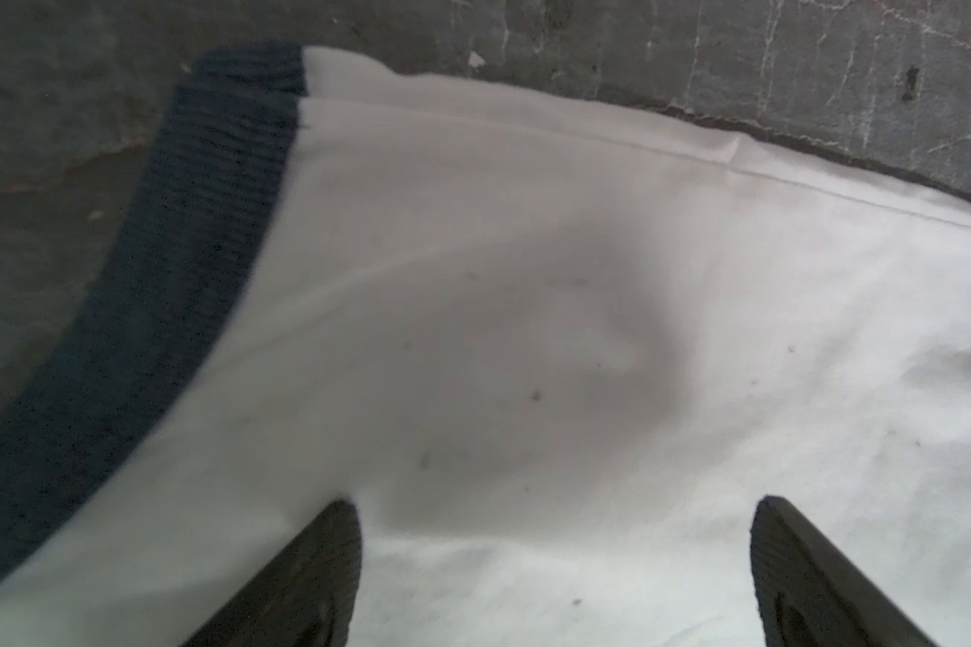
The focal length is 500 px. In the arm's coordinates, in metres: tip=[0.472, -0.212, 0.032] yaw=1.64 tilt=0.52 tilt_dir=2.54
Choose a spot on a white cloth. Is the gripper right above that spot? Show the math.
White cloth: pixel (585, 323)
Spot straight below the gripper: (539, 514)
Error right in the picture ≈ 0.011 m
Error up in the picture ≈ 0.038 m
Picture right, in the arm's axes = (cos(yaw), sin(yaw)) = (cos(1.64), sin(1.64)) = (-0.069, 0.998)
Picture up, in the arm's axes = (-sin(yaw), cos(yaw)) = (-0.998, -0.069)
Move = error right × picture right + error up × picture up = 0.011 × (-0.069, 0.998) + 0.038 × (-0.998, -0.069) = (-0.039, 0.008) m
Target = tip + move = (0.472, -0.212) + (-0.039, 0.008) = (0.433, -0.204) m
Distance to move = √((-0.039)² + 0.008²) = 0.040 m
Lined up (within 0.02 m)? 0.040 ≥ 0.02, so no
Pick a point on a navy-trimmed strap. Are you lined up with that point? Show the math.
Navy-trimmed strap: pixel (88, 433)
Spot straight below the gripper: (539, 514)
Error right in the picture ≈ -0.075 m
Error up in the picture ≈ 0.027 m
Picture right, in the arm's axes = (cos(yaw), sin(yaw)) = (cos(1.64), sin(1.64)) = (-0.069, 0.998)
Picture up, in the arm's axes = (-sin(yaw), cos(yaw)) = (-0.998, -0.069)
Move = error right × picture right + error up × picture up = -0.075 × (-0.069, 0.998) + 0.027 × (-0.998, -0.069) = (-0.022, -0.077) m
Target = tip + move = (0.472, -0.212) + (-0.022, -0.077) = (0.450, -0.289) m
Distance to move = √((-0.022)² + (-0.077)²) = 0.080 m
Lined up (within 0.02 m)? 0.080 ≥ 0.02, so no
